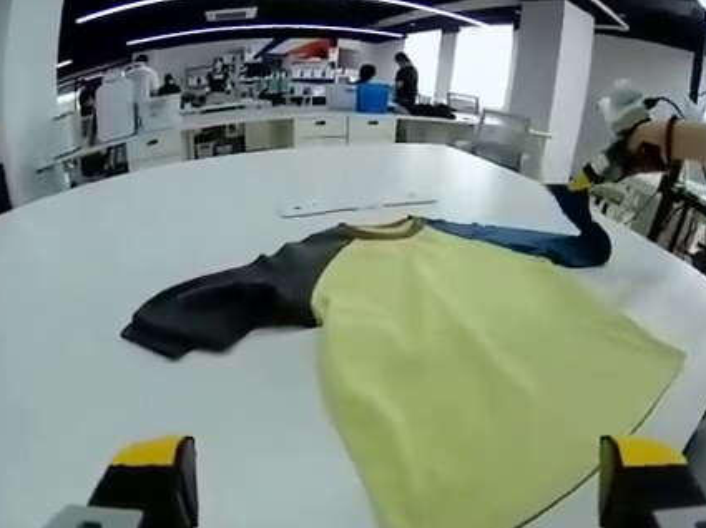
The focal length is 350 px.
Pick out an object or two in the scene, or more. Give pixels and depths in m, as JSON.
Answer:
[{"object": "brown collar", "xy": [382, 231], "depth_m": 0.496}]

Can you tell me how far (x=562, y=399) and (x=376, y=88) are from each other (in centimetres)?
275.0

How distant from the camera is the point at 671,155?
0.934ft

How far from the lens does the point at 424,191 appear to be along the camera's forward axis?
0.707 meters

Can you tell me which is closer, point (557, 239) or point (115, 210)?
point (557, 239)

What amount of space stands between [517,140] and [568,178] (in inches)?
87.81

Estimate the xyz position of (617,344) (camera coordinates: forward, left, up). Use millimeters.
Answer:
(289, -280, -81)

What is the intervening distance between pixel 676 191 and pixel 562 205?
1.852 ft

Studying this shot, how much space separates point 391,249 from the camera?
0.450m

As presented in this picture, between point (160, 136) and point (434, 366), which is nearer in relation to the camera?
point (434, 366)

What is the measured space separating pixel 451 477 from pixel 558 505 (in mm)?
78

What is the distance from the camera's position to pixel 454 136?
3.094 meters

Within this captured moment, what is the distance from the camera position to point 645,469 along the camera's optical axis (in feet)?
0.188

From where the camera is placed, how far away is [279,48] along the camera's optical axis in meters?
5.788

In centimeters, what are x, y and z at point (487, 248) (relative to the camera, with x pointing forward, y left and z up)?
(47.0, -18.8, 2.4)

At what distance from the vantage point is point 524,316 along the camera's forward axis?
1.094 ft

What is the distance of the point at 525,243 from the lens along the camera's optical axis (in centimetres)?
50.0

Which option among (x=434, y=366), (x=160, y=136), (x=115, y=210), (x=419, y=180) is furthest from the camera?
(x=160, y=136)
